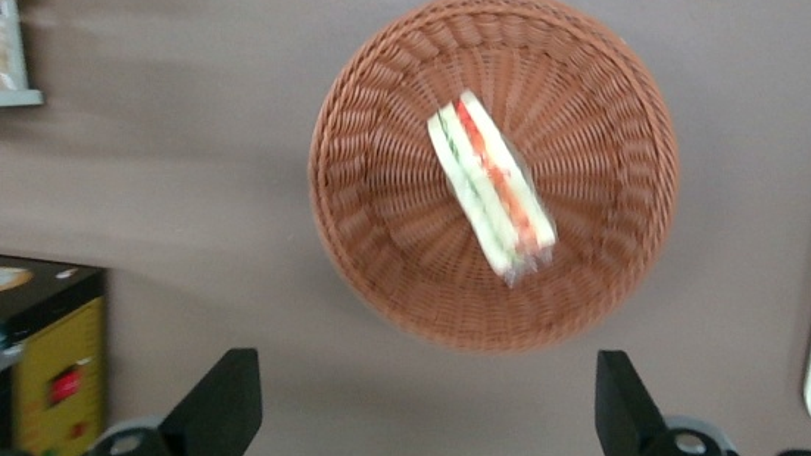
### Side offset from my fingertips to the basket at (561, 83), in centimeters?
right by 8.7 centimetres

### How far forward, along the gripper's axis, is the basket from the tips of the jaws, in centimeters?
roughly 33.3 centimetres

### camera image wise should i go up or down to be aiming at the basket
up

